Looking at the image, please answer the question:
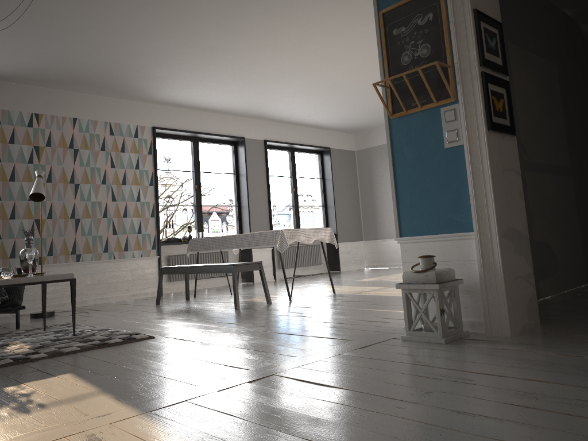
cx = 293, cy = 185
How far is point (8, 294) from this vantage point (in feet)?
16.0

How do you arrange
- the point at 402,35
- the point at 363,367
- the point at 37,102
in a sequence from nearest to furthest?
1. the point at 363,367
2. the point at 402,35
3. the point at 37,102

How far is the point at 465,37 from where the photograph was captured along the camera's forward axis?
307 cm

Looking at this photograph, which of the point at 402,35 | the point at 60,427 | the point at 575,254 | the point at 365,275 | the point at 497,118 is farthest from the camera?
the point at 365,275

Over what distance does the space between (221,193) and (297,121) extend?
37440 millimetres

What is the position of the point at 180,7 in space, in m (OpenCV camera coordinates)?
(-1.12, -1.75, 5.00)

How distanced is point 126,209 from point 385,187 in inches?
218

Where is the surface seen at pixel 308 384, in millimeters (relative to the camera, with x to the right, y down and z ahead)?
(61, 856, 2188)

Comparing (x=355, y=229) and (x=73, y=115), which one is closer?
(x=73, y=115)

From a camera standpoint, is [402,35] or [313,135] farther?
[313,135]

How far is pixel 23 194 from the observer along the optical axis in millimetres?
6603

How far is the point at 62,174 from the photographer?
698cm

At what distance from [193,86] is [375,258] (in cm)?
569

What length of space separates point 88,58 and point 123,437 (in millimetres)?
5319

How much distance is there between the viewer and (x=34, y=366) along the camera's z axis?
3011 millimetres

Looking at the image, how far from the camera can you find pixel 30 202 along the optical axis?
664 cm

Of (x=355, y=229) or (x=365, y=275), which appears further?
(x=355, y=229)

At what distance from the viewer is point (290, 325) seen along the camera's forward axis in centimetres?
382

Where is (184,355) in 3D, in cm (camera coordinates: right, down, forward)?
(-64, 100, 298)

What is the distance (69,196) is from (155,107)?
1.98 m

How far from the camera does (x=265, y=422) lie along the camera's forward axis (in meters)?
1.74

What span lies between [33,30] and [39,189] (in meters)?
1.73

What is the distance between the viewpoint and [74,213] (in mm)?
7011
